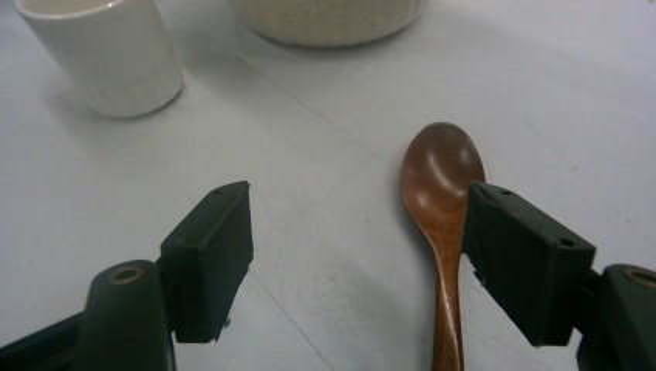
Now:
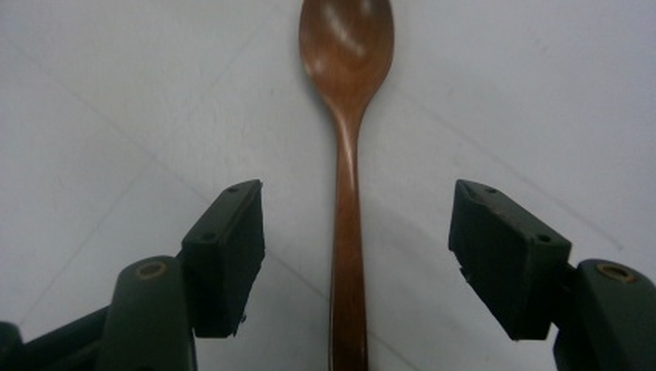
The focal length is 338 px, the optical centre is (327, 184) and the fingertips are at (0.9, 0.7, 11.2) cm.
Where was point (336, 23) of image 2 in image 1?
[438, 169]
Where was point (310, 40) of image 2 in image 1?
[412, 180]
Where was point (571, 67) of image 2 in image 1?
out of view
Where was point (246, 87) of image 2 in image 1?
[343, 213]
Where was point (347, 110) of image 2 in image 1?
[444, 244]
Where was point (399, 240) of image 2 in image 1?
out of view
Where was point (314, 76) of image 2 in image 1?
[413, 211]
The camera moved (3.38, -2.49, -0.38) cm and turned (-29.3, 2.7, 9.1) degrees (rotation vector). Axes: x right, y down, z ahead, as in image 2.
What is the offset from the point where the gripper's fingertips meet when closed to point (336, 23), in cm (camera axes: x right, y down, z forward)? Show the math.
Match in image 1: (438, 169)
Lens distortion: small
Corrected for the turn = (438, 169) rotated by (29.3, -2.7, -9.1) degrees = (420, -44)
Shift in x = 420 - 336 = 84 px
Pixels from centre = 420 - 327 = 93 px
Depth = (focal length · move right - pixels from centre · move ahead) / shift = (338 · 3.38 - 93 · (-0.38)) / 84 = (1142.44 - (-35.34)) / 84 = 1177.78 / 84 = 14.0 cm
Right of the camera = (x - centre x) · depth / focal length = (336 - 327) · 14.0 / 338 = 0.4 cm
Down from the camera = (y - centre y) · depth / focal length = (23 - 184) · 14.0 / 338 = -6.7 cm
Offset = (right, down, depth) - fingertips = (0.4, -6.7, 14.0) - (0.9, 0.7, 11.2) = (-0.5, -7.4, 2.8) cm
Is that point where the fingertips would close? no
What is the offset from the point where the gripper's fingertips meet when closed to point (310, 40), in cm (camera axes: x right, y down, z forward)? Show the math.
Match in image 1: (412, 180)
Lens distortion: small
Corrected for the turn = (412, 180) rotated by (29.3, -2.7, -9.1) degrees = (390, -24)
Shift in x = 390 - 310 = 80 px
Pixels from centre = 390 - 327 = 63 px
Depth = (focal length · move right - pixels from centre · move ahead) / shift = (338 · 3.38 - 63 · (-0.38)) / 80 = (1142.44 - (-23.94)) / 80 = 1166.38 / 80 = 14.6 cm
Right of the camera = (x - centre x) · depth / focal length = (310 - 327) · 14.6 / 338 = -0.7 cm
Down from the camera = (y - centre y) · depth / focal length = (40 - 184) · 14.6 / 338 = -6.2 cm
Offset = (right, down, depth) - fingertips = (-0.7, -6.2, 14.6) - (0.9, 0.7, 11.2) = (-1.6, -6.9, 3.4) cm
Is that point where the fingertips would close? no
